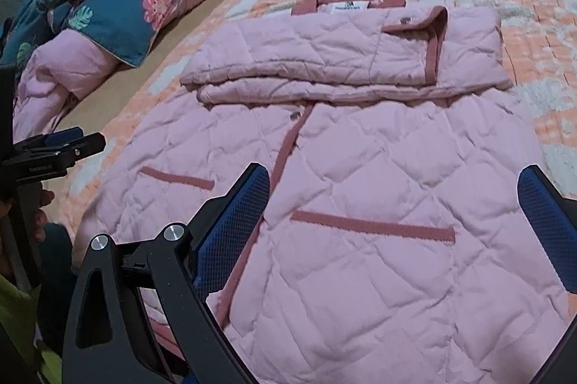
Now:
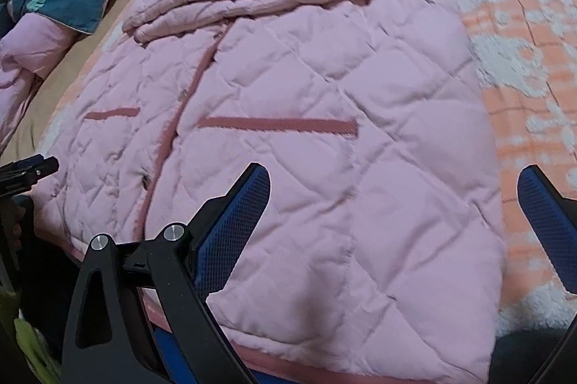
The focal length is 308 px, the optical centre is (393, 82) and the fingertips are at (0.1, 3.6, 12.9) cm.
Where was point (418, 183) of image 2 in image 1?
[508, 283]
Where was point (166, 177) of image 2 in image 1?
[256, 262]
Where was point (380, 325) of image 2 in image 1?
out of view
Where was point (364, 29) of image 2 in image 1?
[450, 135]
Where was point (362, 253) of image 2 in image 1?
[462, 338]
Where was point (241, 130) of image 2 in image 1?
[343, 230]
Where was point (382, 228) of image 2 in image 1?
[479, 319]
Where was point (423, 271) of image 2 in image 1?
[511, 350]
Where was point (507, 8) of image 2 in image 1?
[571, 116]
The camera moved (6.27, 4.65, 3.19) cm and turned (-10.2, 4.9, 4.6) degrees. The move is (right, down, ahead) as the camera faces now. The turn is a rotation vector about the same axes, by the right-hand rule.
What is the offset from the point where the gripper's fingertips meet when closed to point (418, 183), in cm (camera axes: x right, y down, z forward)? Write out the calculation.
In image 1: (508, 283)
Lens distortion: too large to triangulate
Estimated depth: about 17.6 cm
Right of the camera: about 1.5 cm
Down from the camera: about 6.0 cm
Offset = (right, down, depth) - fingertips = (1.5, 6.0, 17.6) - (0.1, 3.6, 12.9) = (1.4, 2.4, 4.7) cm
Between the fingers? no
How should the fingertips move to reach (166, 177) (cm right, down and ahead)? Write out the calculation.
In image 1: (256, 262)
Lens distortion: too large to triangulate
Estimated depth: about 18.7 cm
Right of the camera: about -18.1 cm
Down from the camera: about 7.6 cm
Offset = (right, down, depth) - fingertips = (-18.1, 7.6, 18.7) - (0.1, 3.6, 12.9) = (-18.2, 4.0, 5.8) cm
Between the fingers? no
